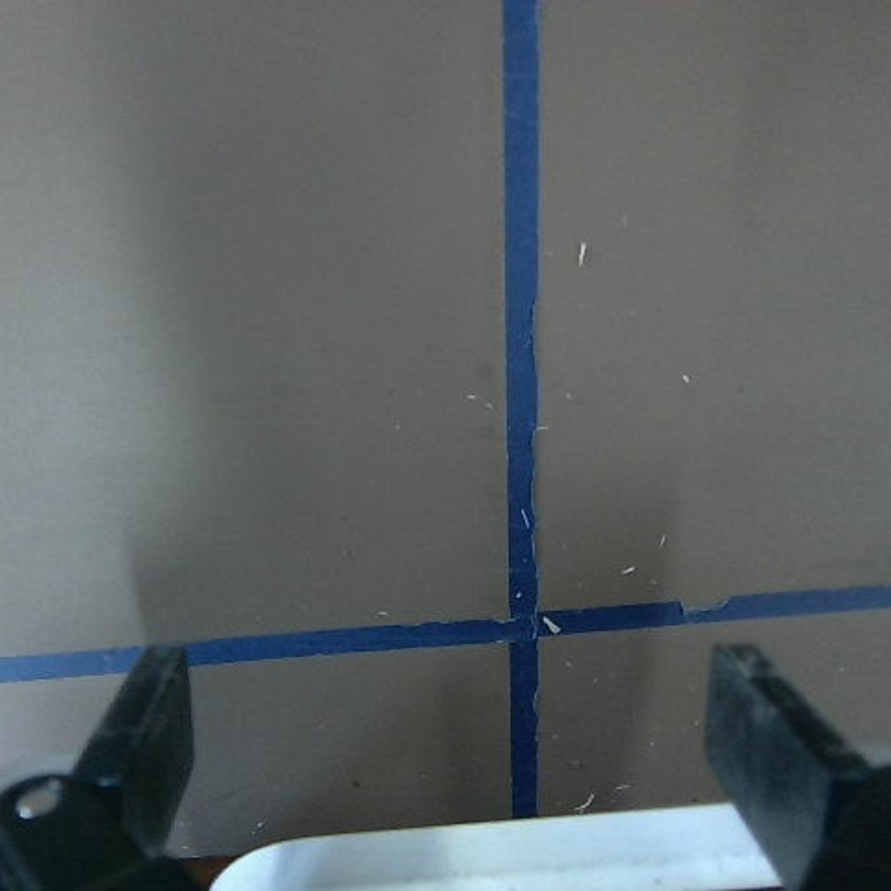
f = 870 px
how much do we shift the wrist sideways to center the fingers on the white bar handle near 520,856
right 12mm
